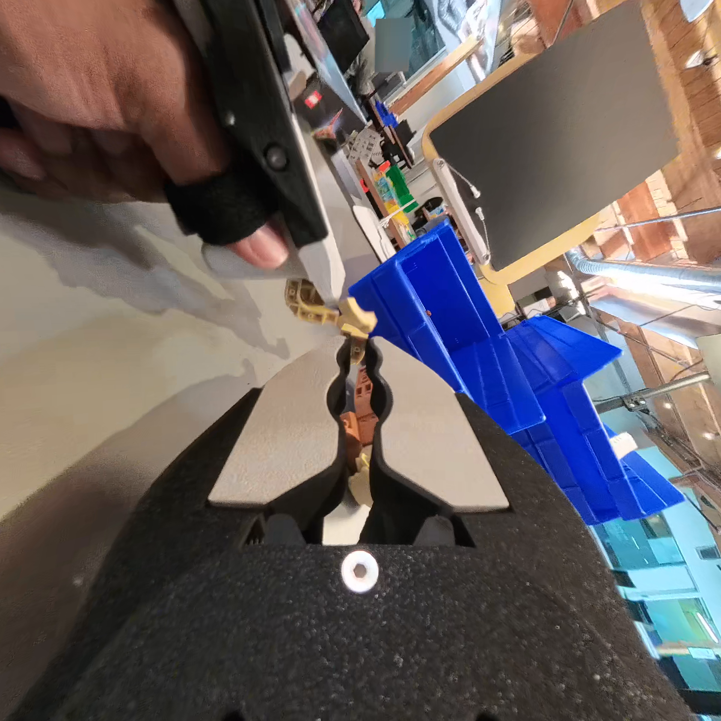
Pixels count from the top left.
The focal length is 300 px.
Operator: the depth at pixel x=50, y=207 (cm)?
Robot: Roughly 12.3 cm from the viewpoint.
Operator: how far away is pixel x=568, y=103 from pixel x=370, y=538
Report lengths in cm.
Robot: Looks like 75.4 cm.
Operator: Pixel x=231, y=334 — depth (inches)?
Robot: Approximately 6.9 in.
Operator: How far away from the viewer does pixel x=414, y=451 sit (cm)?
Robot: The camera is 7.5 cm from pixel x=414, y=451.
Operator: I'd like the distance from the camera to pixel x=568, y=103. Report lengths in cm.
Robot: About 53.4 cm from the camera.
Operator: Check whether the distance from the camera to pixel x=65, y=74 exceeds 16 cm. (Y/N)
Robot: N
